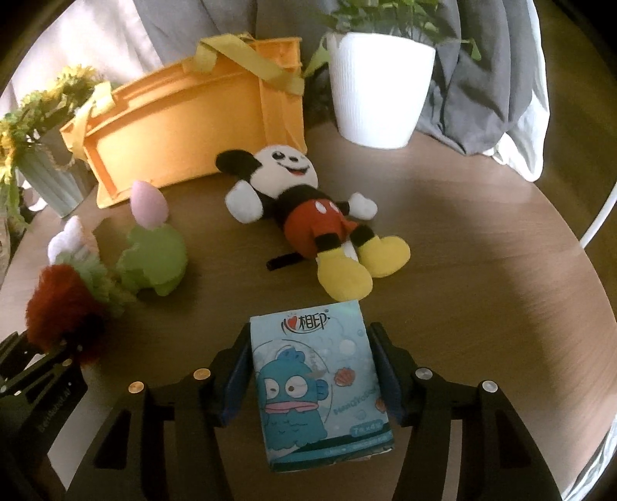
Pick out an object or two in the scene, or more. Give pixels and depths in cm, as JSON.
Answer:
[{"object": "blue tissue pack", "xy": [320, 389], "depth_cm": 8.4}, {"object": "white plant pot", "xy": [380, 93], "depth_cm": 20.9}, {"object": "Mickey plush", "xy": [308, 208], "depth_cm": 14.5}]

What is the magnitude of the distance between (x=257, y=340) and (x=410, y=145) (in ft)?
1.061

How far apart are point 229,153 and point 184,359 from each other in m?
0.167

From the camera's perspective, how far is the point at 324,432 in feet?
0.243

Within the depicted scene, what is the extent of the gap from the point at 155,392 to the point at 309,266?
4.97 inches

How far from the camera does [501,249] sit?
0.175 meters

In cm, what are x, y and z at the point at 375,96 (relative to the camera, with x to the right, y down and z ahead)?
(7.2, -19.1, 21.5)

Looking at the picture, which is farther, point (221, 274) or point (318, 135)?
point (318, 135)

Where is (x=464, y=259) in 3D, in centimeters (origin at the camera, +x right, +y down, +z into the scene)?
(12.7, -0.3, 16.9)

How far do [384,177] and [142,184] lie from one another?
250 millimetres

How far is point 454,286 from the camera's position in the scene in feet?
0.509

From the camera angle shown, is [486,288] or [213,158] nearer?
[486,288]

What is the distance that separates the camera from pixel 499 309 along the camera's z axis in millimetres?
140

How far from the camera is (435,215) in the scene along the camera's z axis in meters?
0.200

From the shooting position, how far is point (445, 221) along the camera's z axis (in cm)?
19.6

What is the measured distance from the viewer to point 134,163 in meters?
0.200

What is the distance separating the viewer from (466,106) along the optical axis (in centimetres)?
25.0

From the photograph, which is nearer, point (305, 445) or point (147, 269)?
point (305, 445)
